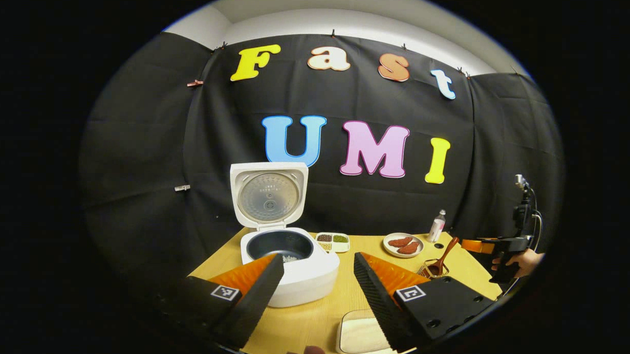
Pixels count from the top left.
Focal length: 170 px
### Find the distance between the surface at 432,215 and the camera. Reply in plain English.
The surface at 432,215 sits 0.812 metres from the camera.

### Find the distance between the surface at 393,249 and the camera. Reply in plain English.
The surface at 393,249 sits 0.599 metres from the camera.

### Find the distance between the surface at 263,189 and the camera. Reply in plain English.
The surface at 263,189 sits 0.489 metres from the camera.

